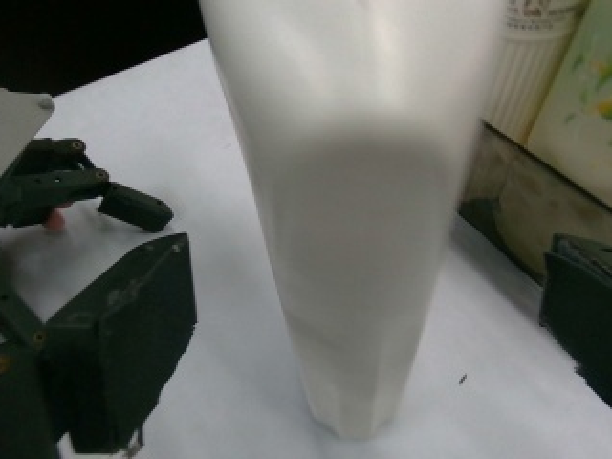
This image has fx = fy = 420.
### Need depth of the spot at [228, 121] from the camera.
13.5 in.

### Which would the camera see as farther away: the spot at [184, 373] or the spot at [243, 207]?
The spot at [243, 207].

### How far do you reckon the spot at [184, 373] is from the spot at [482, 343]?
6.3 in.

